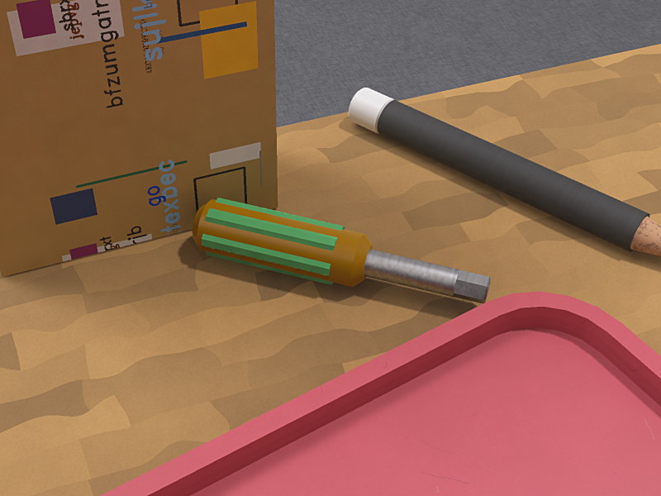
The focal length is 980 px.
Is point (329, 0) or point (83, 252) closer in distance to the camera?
point (83, 252)

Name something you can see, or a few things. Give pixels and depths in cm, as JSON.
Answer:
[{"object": "marker", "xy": [508, 173], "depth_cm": 34.4}]

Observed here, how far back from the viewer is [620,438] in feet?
0.893

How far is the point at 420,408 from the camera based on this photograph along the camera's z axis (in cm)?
27.8

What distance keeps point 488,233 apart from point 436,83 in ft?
4.943

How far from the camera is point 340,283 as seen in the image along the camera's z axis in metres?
0.313

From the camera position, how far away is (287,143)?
1.224 ft

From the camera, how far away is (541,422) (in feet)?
0.905

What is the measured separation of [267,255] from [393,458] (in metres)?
0.080

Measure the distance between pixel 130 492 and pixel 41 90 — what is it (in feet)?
0.379

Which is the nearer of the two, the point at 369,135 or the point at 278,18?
the point at 369,135

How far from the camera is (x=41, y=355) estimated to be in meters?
0.294

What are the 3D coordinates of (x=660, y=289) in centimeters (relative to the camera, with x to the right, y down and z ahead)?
(10.8, 1.4, 32.0)

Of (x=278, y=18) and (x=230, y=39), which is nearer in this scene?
(x=230, y=39)

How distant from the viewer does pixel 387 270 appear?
307mm

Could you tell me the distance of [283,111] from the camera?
5.688 ft

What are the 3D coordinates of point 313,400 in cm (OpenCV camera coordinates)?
(-0.5, 4.2, 26.8)

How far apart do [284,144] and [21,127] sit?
114 mm
